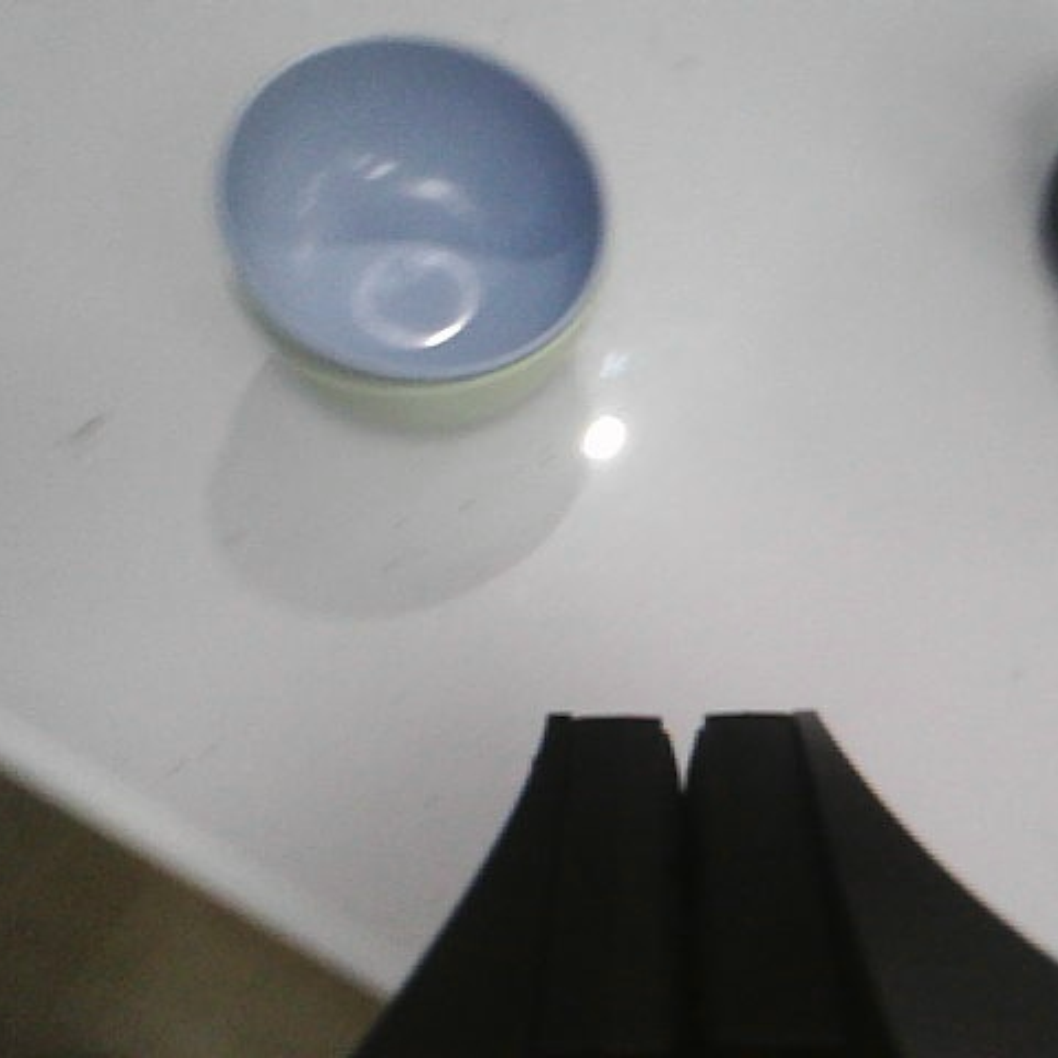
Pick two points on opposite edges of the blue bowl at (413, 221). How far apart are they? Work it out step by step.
Physical size: about 13.3 cm
Opposite edges: (219, 209), (602, 209)
Size in the image = 602 - 219 = 383 px
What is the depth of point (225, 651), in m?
0.37
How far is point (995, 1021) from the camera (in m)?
0.07
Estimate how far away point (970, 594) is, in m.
0.41
